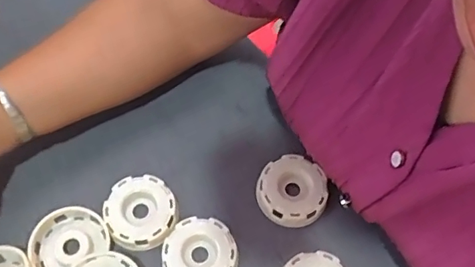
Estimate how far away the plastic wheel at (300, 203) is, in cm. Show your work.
Endpoints: (292, 154), (292, 227)
Real size ≈ 7.0 cm
Size in the image = 227 - 154 = 73 px
Focal length ≈ 480 px
Distance = focal length × real size / size in the image = 480 × 7.0 / 73 = 46.0 cm
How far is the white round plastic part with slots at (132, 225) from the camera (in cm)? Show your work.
Endpoints: (144, 174), (144, 250)
Real size ≈ 6.9 cm
Size in the image = 250 - 174 = 76 px
Distance = focal length × real size / size in the image = 480 × 6.9 / 76 = 43.6 cm
